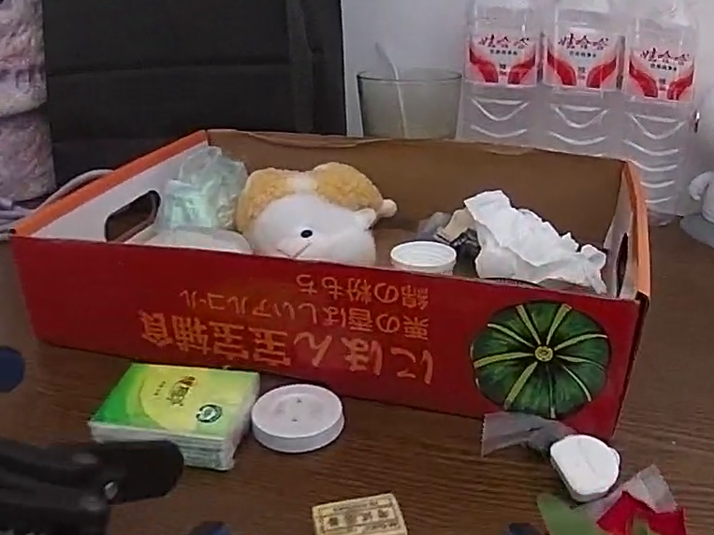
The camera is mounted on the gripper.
1. If I'm looking into the lens and want the red-green artificial flower seen at (x=643, y=527) moved next to the white round lid, do I move it to my left or right?
Right
2. Tearing strips off a print of this image starting at its bottom, which of the vase or the tan block seen at (x=359, y=528) is torn away first?
The tan block
3. Which way in the image would the vase need to slide to cover the white round lid, right or left?
Right
4. Imagine showing someone this image flipped left-to-right; which object would they see farther right, the red-green artificial flower seen at (x=643, y=527) or the green tissue pack?
The green tissue pack
5. Does nudging the green tissue pack on its right side, as the camera sees it, move it closer or farther, relative to the tan block seen at (x=359, y=528)?
Farther
6. Pulling the vase to centre it in the picture: is the leading edge its left or right side?
Right
